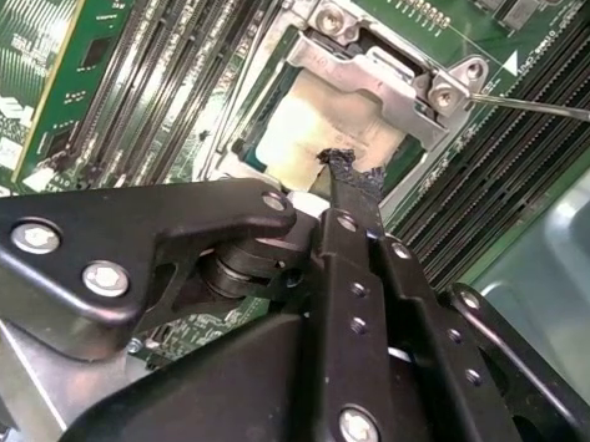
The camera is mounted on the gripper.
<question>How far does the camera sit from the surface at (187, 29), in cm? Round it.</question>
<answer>roughly 16 cm</answer>
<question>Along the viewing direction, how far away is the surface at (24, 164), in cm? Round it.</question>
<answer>roughly 15 cm</answer>
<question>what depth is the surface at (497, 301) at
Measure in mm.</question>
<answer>roughly 199 mm</answer>
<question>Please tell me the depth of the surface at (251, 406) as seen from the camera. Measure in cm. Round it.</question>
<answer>roughly 7 cm</answer>
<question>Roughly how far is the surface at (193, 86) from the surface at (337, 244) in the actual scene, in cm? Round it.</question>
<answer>roughly 9 cm</answer>
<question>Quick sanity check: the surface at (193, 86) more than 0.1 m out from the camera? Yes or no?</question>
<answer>yes</answer>
